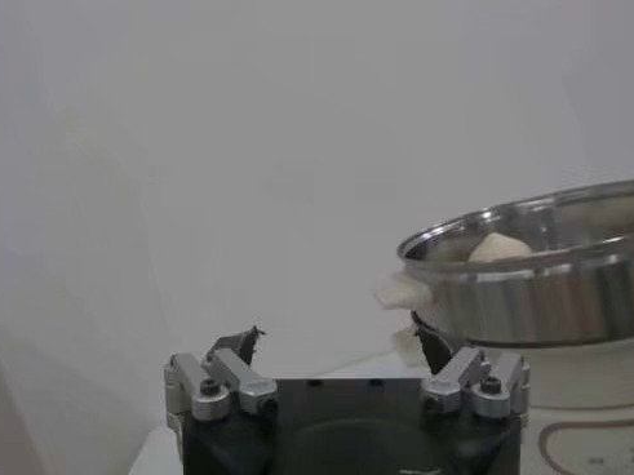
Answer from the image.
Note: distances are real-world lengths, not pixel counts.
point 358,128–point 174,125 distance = 28 centimeters
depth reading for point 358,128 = 68 centimeters
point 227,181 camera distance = 67 centimeters
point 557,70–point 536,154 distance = 14 centimeters
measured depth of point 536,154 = 72 centimeters
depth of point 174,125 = 64 centimeters
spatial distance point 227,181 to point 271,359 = 30 centimeters
